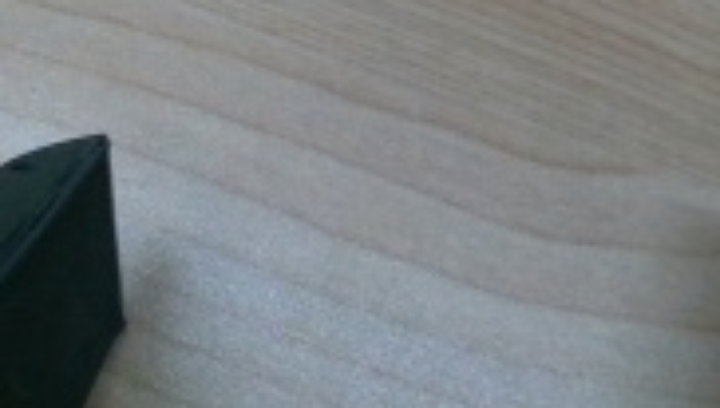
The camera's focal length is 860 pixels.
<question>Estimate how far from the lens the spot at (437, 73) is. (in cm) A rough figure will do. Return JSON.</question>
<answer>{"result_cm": 12}</answer>
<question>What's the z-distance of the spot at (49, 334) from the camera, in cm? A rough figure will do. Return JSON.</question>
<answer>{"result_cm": 7}</answer>
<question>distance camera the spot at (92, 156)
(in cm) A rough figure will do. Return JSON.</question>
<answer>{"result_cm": 8}</answer>
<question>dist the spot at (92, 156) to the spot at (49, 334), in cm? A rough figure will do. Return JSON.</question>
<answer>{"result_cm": 2}</answer>
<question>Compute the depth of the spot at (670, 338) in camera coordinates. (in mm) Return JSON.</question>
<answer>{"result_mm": 103}</answer>
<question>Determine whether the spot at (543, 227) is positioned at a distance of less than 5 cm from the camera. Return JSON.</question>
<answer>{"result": false}</answer>
